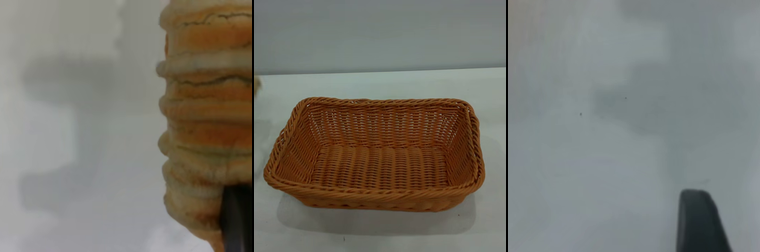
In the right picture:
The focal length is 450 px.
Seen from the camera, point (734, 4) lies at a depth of 35.3 cm.
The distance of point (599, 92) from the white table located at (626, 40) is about 4.6 cm.
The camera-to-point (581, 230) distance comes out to 38.8 cm.
